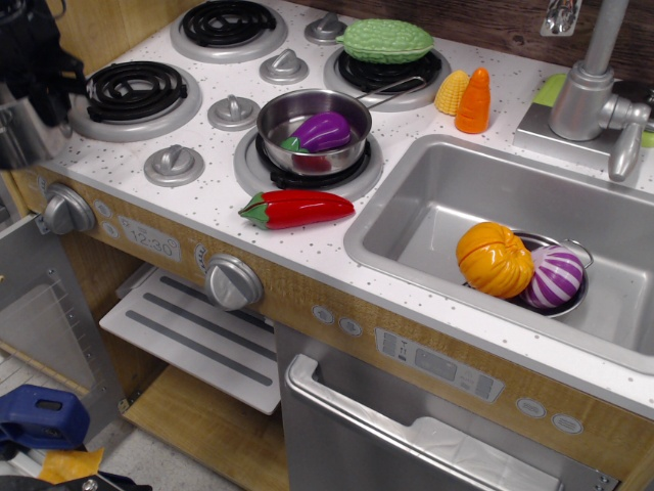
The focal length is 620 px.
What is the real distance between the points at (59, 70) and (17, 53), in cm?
3.1
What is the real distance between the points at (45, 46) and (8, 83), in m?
0.044
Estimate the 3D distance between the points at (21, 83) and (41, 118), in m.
0.039
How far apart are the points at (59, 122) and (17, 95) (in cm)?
3.7
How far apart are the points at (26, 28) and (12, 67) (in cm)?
3.4
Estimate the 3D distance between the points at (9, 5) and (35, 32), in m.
0.033
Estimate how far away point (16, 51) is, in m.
0.469
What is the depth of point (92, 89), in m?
0.501
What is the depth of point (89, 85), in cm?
49.6
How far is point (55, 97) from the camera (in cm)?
50.5
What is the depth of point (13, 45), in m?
0.464
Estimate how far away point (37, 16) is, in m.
0.474
